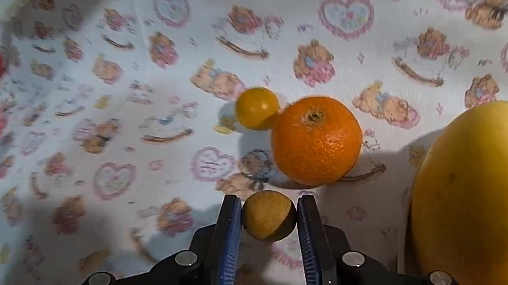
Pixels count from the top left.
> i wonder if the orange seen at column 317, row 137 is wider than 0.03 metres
yes
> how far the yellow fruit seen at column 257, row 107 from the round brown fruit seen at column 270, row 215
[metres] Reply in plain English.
~0.083 metres
